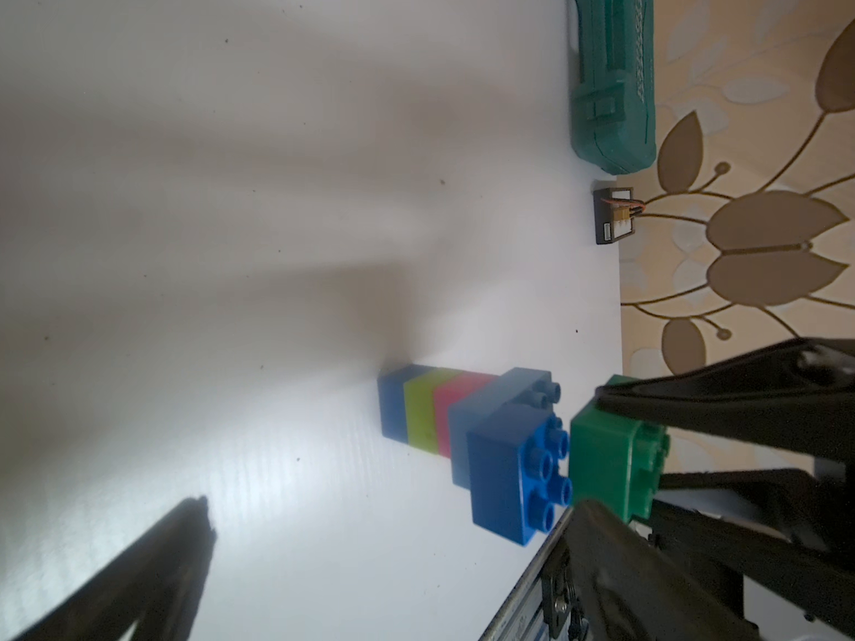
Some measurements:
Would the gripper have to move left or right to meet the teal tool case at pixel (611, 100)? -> right
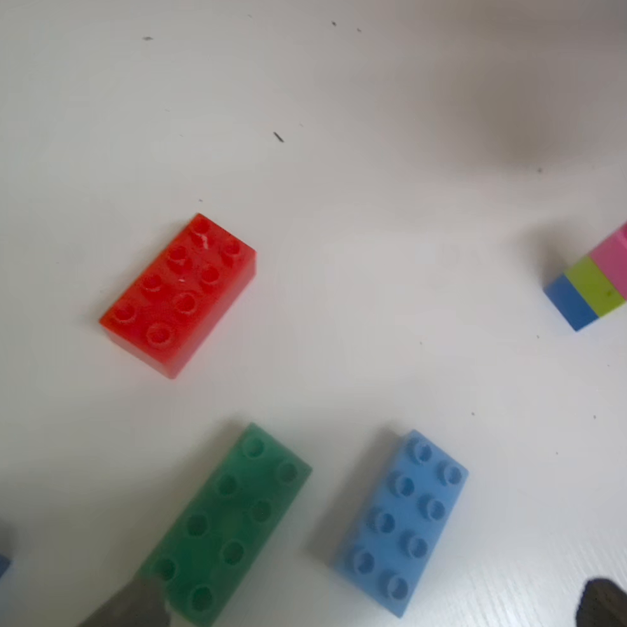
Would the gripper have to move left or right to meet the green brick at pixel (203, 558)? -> left
